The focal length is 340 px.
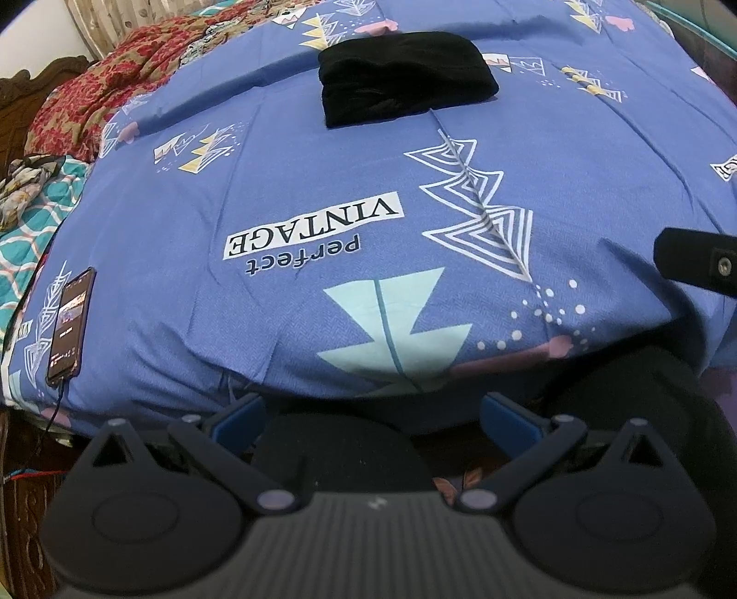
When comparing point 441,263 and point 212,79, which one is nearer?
point 441,263

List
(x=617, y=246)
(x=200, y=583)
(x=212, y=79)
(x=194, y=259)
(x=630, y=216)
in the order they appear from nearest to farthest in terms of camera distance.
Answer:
(x=200, y=583) < (x=617, y=246) < (x=630, y=216) < (x=194, y=259) < (x=212, y=79)

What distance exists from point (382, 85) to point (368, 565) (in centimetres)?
43.3

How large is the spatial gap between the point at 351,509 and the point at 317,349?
6.83 inches

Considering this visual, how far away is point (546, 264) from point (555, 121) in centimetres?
23.3

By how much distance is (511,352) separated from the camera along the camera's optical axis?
0.701ft

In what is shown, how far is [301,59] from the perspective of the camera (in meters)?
0.49

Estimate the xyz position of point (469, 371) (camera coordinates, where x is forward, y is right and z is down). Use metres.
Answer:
(0.224, 0.061, 0.034)

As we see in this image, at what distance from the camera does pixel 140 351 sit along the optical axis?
0.25 metres

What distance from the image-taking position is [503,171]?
11.25 inches

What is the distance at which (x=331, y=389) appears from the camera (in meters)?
0.23

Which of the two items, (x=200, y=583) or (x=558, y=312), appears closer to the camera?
(x=200, y=583)

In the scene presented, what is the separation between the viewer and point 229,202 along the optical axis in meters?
0.34

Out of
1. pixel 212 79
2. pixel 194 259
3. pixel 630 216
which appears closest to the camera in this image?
pixel 630 216

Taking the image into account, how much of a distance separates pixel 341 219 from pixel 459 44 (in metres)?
0.32

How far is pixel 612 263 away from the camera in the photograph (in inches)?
8.15

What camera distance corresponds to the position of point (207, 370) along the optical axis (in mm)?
243

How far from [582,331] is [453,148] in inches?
8.65

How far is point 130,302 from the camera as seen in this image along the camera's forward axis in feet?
0.94

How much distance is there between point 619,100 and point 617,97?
10mm

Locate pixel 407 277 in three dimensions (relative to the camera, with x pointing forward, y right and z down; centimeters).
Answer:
(24.4, 2.1, -3.0)

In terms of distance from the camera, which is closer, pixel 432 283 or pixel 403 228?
pixel 432 283

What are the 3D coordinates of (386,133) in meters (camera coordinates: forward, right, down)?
(0.355, 0.009, -0.215)
